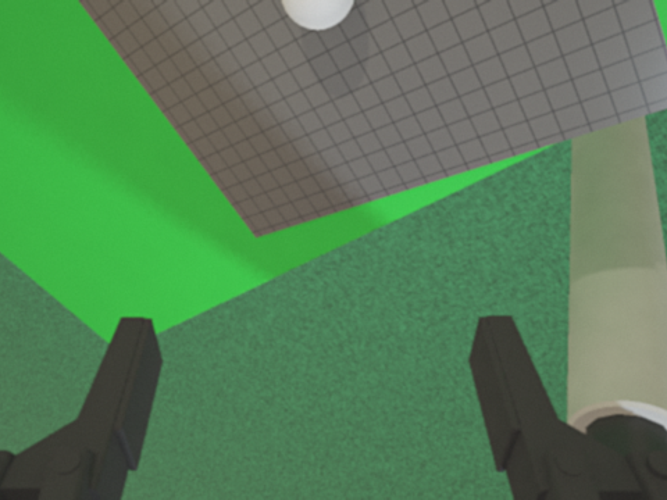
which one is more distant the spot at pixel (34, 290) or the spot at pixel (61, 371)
the spot at pixel (61, 371)
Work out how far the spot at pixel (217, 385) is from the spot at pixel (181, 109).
202cm
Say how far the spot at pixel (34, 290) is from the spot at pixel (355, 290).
133cm
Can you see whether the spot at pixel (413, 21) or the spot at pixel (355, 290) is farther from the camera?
the spot at pixel (355, 290)
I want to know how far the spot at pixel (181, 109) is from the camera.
44cm
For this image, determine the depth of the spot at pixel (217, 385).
233cm
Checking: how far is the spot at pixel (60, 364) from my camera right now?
262cm
